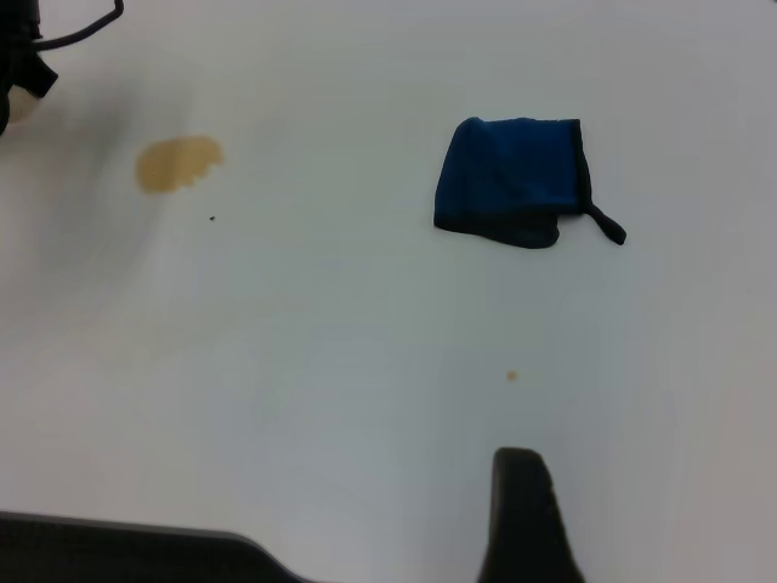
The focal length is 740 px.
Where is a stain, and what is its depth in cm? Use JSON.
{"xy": [177, 163], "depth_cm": 62.3}
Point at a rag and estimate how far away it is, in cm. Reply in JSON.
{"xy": [510, 180], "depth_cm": 60.0}
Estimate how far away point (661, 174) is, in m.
0.617
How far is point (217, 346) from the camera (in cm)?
52.7
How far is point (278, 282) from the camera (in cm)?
55.8
